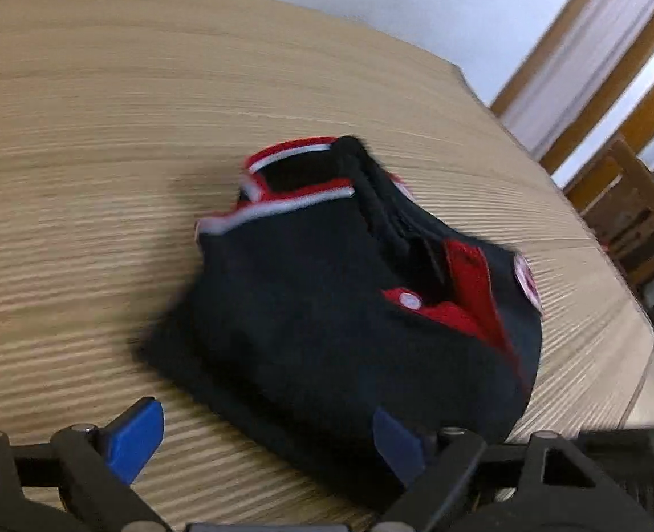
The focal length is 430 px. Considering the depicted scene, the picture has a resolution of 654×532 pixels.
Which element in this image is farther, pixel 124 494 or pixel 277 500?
pixel 277 500

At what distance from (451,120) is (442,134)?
105 millimetres

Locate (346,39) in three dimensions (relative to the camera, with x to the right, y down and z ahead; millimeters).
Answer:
(48, -430, 734)

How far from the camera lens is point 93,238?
24.4 centimetres

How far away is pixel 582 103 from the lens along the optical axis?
5.546ft

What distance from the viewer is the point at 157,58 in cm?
41.2

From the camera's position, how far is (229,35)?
1.725ft

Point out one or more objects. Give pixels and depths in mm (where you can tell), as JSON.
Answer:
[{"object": "pale wooden worktop", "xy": [19, 156], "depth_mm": 252}, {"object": "black garment", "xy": [333, 311]}]

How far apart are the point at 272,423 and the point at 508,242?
0.416 metres

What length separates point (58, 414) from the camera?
0.566 feet

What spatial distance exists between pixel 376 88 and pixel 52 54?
0.461m

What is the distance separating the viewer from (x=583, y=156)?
1975mm

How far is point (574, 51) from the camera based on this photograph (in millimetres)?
1314

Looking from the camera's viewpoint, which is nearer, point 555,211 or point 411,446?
point 411,446

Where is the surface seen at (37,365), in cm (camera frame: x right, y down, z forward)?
(-14.9, 5.0, 18.1)

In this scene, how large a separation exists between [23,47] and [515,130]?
1.728m

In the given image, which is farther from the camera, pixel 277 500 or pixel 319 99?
pixel 319 99

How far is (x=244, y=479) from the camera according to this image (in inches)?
7.91
